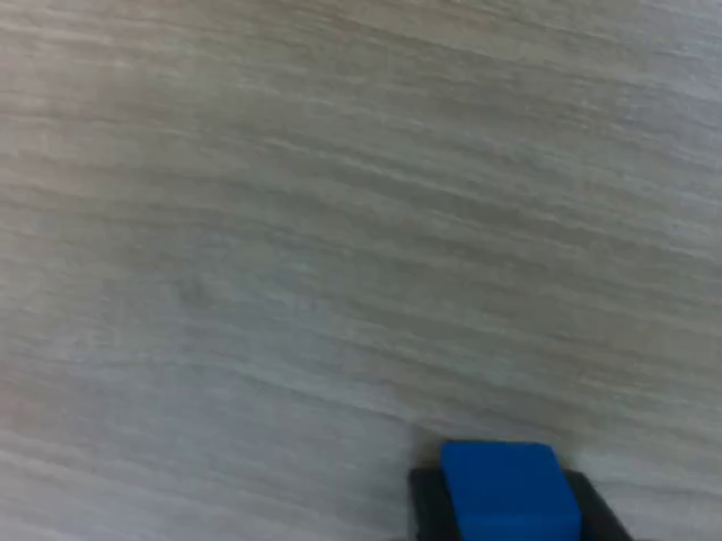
Operator: Give me the depth of the surface at column 140, row 21. Answer in a sentence.
Robot: The range from the camera to the surface at column 140, row 21 is 137 mm.
Operator: Which is the far one, the surface at column 605, row 118 or the surface at column 297, row 326? Answer in a sentence.
Robot: For the surface at column 605, row 118 versus the surface at column 297, row 326, the deeper object is the surface at column 297, row 326.
Operator: Roughly how far is the surface at column 706, row 343 from the surface at column 239, row 308 in the actual scene? Answer in a sentence.
Robot: The surface at column 706, row 343 and the surface at column 239, row 308 are 101 mm apart.
Operator: what is distance of the surface at column 237, row 108 to the camera
Answer in a sentence.
Robot: The scene depth at the surface at column 237, row 108 is 141 mm.
Operator: In this picture, how far from the camera is the surface at column 706, row 343? Answer in a sentence.
Robot: The depth of the surface at column 706, row 343 is 148 mm.
Operator: What's the distance between the surface at column 237, row 108 and the surface at column 297, row 326? Answer in a sentence.
Robot: distance from the surface at column 237, row 108 to the surface at column 297, row 326 is roughly 49 mm
Operator: Tell me the distance from the viewpoint to the surface at column 707, row 480. Answer in a sentence.
Robot: From the look of it, the surface at column 707, row 480 is 159 mm from the camera.
